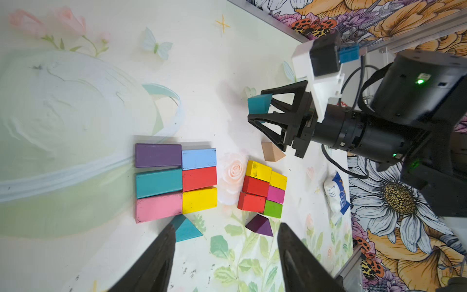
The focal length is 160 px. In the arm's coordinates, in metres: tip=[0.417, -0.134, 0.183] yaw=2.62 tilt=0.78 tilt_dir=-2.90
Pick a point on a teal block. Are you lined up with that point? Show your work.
Teal block: pixel (156, 183)
Where the gripper would land if lowered straight down: (161, 185)
Gap right in the picture ≈ -0.006 m
Gap up in the picture ≈ 0.004 m
Picture right, in the arm's axes = (cos(yaw), sin(yaw)) = (cos(2.62), sin(2.62)) = (-0.867, 0.498)
Picture up, in the arm's axes = (-sin(yaw), cos(yaw)) = (-0.498, -0.867)
Move = gap right · picture right + gap up · picture up = -0.006 · (-0.867, 0.498) + 0.004 · (-0.498, -0.867) = (0.003, -0.006) m
Goal = tip + move = (0.417, -0.134) + (0.003, -0.006) = (0.420, -0.140) m
Distance to move = √(0.003² + (-0.006)²) = 0.007 m
Lined up (within 0.02 m)? 0.007 < 0.02, so yes
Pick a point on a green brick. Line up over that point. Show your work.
Green brick: pixel (273, 208)
Where the gripper would land if lowered straight down: (161, 185)
Gap right in the picture ≈ 0.236 m
Gap up in the picture ≈ -0.077 m
Picture right, in the arm's axes = (cos(yaw), sin(yaw)) = (cos(2.62), sin(2.62)) = (-0.867, 0.498)
Picture up, in the arm's axes = (-sin(yaw), cos(yaw)) = (-0.498, -0.867)
Move = gap right · picture right + gap up · picture up = 0.236 · (-0.867, 0.498) + (-0.077) · (-0.498, -0.867) = (-0.166, 0.184) m
Goal = tip + move = (0.417, -0.134) + (-0.166, 0.184) = (0.251, 0.050) m
Distance to move = √((-0.166)² + 0.184²) = 0.248 m
Lined up before the move (within 0.02 m)? 0.248 ≥ 0.02, so no
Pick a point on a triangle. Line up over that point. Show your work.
Triangle: pixel (258, 224)
Where the gripper would land if lowered straight down: (161, 185)
Gap right in the picture ≈ 0.182 m
Gap up in the picture ≈ -0.094 m
Picture right, in the arm's axes = (cos(yaw), sin(yaw)) = (cos(2.62), sin(2.62)) = (-0.867, 0.498)
Picture up, in the arm's axes = (-sin(yaw), cos(yaw)) = (-0.498, -0.867)
Move = gap right · picture right + gap up · picture up = 0.182 · (-0.867, 0.498) + (-0.094) · (-0.498, -0.867) = (-0.111, 0.172) m
Goal = tip + move = (0.417, -0.134) + (-0.111, 0.172) = (0.306, 0.038) m
Distance to move = √((-0.111)² + 0.172²) = 0.205 m
Lined up before the move (within 0.02 m)? 0.205 ≥ 0.02, so no
